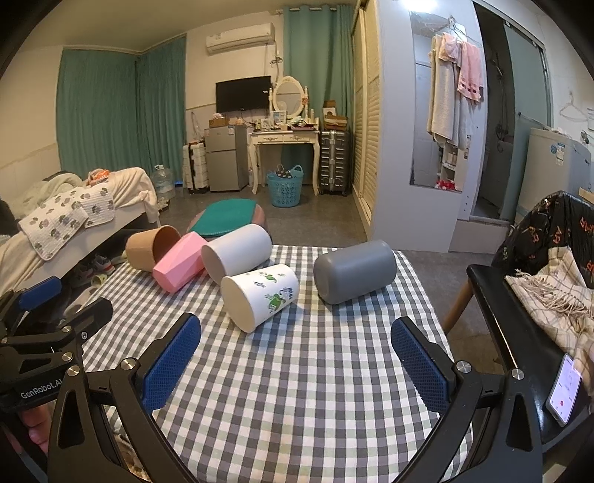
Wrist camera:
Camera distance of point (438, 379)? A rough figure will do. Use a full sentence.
As far as I can tell, point (438, 379) is 2 inches from the camera.

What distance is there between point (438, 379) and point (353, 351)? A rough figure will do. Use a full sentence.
distance from point (438, 379) to point (353, 351) is roughly 7 inches

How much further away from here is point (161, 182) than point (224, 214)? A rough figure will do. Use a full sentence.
The range offset of point (161, 182) beyond point (224, 214) is 65 inches.

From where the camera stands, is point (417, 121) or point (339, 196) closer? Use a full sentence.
When point (417, 121) and point (339, 196) are compared by distance to the camera, the closer is point (417, 121).

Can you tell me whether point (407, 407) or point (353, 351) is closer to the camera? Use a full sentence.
Looking at point (407, 407) and point (353, 351), what sits nearer the lens is point (407, 407).

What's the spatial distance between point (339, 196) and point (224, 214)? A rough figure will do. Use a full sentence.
Going straight from point (339, 196) to point (224, 214) covers 74 inches.

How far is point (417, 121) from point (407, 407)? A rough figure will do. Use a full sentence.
Between point (417, 121) and point (407, 407), the distance is 53 inches.

